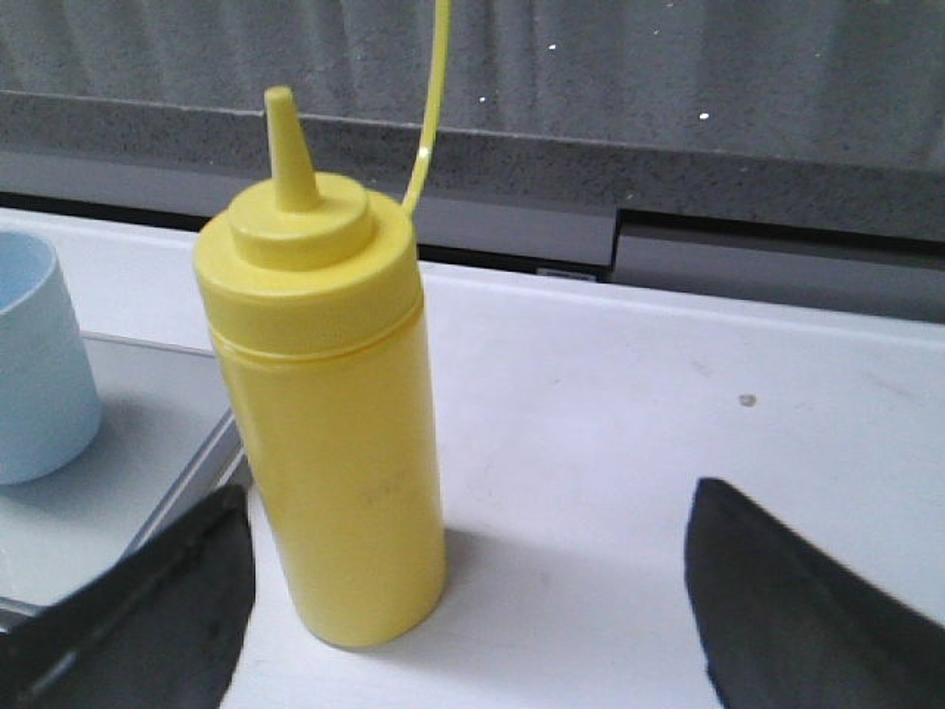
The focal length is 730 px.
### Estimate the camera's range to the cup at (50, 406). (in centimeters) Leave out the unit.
28.3

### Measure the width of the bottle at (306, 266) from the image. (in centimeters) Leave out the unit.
5.8

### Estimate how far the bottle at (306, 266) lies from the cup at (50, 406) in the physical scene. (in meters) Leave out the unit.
0.160

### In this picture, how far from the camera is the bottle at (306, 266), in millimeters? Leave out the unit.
186

